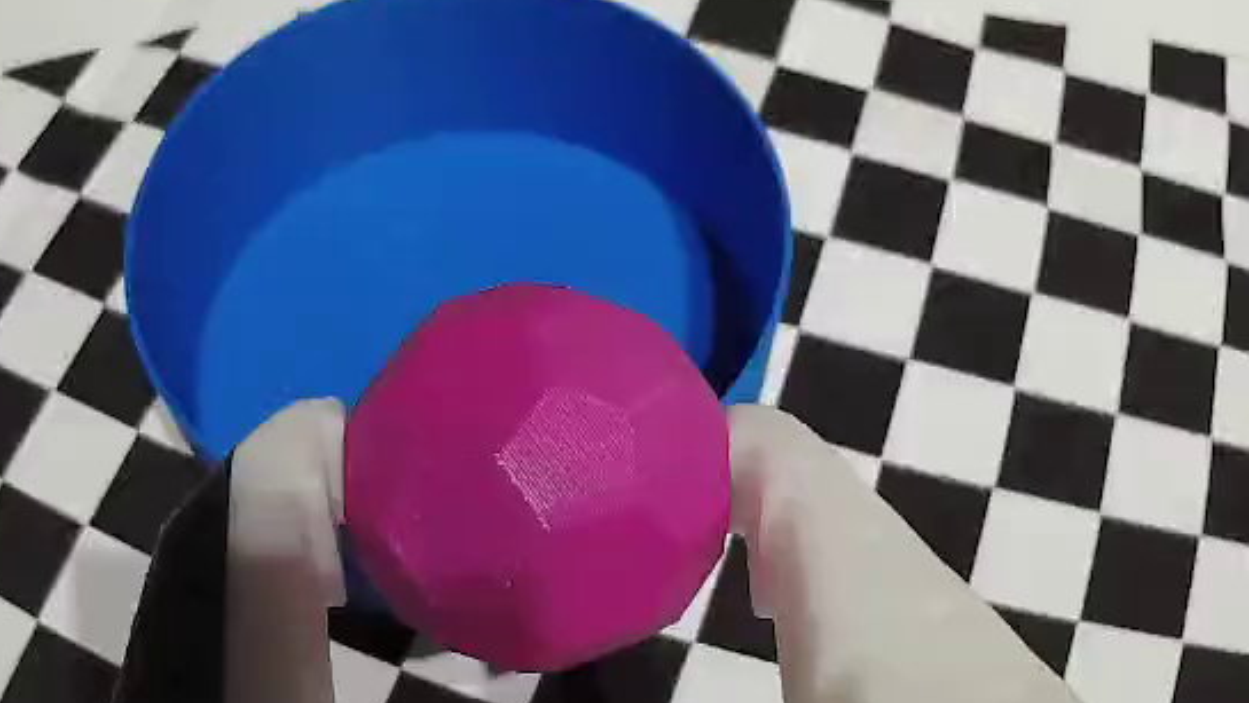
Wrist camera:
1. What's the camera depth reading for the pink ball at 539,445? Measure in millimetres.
111 mm, roughly.
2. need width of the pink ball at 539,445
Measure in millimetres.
My estimate is 37 mm.
